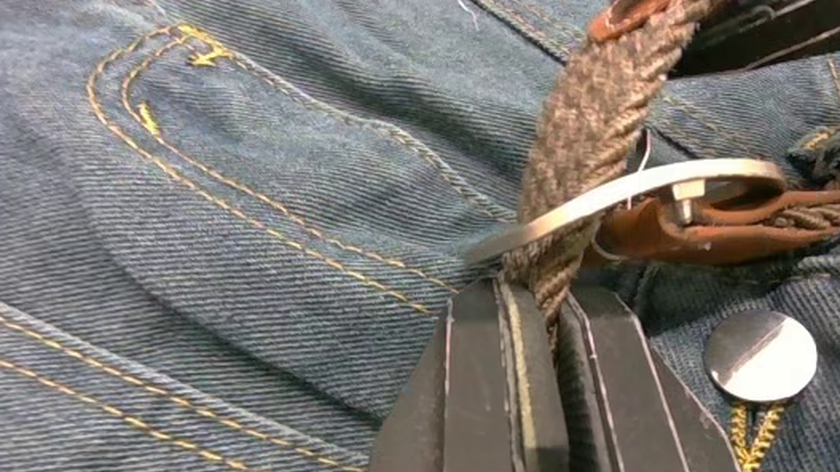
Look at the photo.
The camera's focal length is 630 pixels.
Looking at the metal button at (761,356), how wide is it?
Approx. 0.6 in
